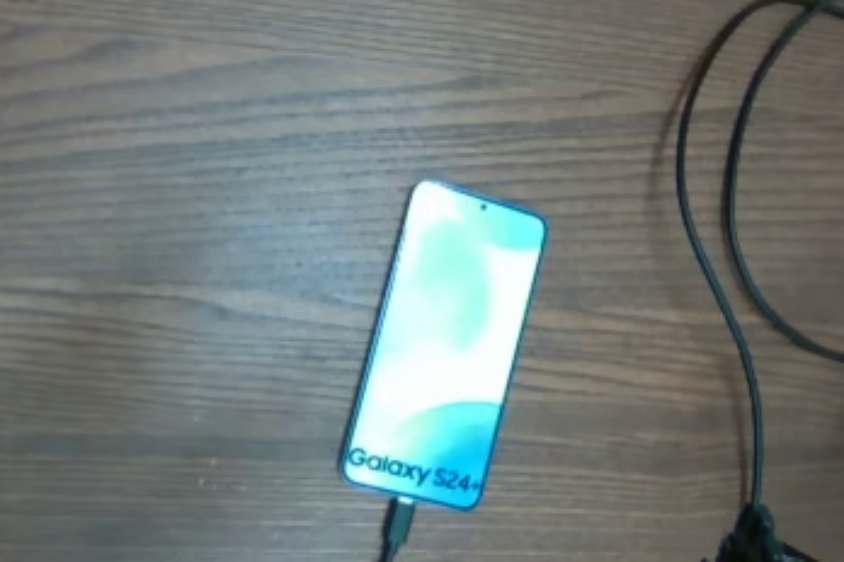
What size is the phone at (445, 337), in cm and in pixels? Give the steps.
True size ~ 15.7 cm
Opposite edges: (406, 496), (481, 197)
Apparent size = sqrt((481 - 406)**2 + (496 - 197)**2) = 308 px
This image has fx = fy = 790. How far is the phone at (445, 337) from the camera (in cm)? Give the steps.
Distance = focal length * true size / apparent size = 790 * 15.7 / 308 = 40.3 cm
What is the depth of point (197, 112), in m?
0.388
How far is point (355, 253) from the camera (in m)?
0.402
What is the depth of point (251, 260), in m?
0.391
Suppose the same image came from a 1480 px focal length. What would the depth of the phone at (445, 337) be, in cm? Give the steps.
Distance = focal length * true size / apparent size = 1480 * 15.7 / 308 = 75.4 cm
